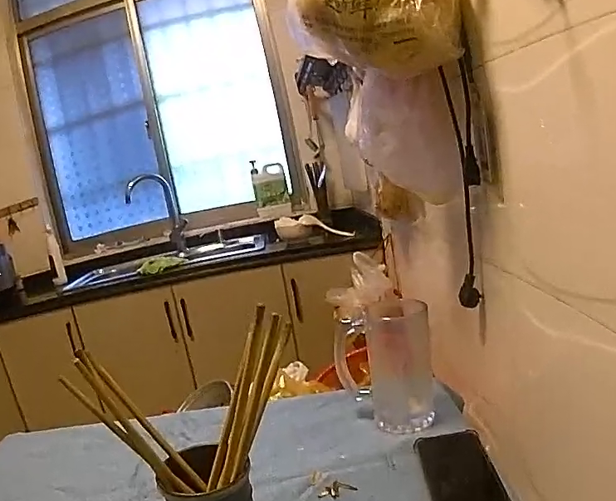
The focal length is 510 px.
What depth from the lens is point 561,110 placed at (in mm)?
487

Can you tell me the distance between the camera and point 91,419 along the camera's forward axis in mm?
1679

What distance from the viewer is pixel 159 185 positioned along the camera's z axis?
7.376 ft

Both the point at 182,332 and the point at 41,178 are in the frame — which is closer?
the point at 182,332

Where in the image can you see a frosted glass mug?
[399, 369]

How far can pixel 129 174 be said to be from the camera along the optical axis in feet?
7.36

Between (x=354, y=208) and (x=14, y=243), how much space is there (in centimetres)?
151.0

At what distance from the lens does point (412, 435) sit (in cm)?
58.1

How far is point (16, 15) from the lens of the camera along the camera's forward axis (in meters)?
2.03

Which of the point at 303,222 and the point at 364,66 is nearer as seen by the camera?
the point at 364,66

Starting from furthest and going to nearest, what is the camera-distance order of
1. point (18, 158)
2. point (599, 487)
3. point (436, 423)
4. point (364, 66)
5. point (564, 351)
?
1. point (18, 158)
2. point (364, 66)
3. point (436, 423)
4. point (564, 351)
5. point (599, 487)

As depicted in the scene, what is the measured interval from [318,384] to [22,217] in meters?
1.69

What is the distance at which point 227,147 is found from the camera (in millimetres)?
2241

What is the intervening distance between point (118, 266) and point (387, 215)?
3.852 feet

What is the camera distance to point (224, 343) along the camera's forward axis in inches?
65.69

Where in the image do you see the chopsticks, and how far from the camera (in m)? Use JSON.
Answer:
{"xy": [254, 394], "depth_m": 0.382}

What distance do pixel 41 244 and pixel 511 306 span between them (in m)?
2.04

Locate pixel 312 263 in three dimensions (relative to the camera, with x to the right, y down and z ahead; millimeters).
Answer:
(15, 42, 1644)

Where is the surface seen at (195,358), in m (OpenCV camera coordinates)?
(-0.380, 0.362, 1.671)
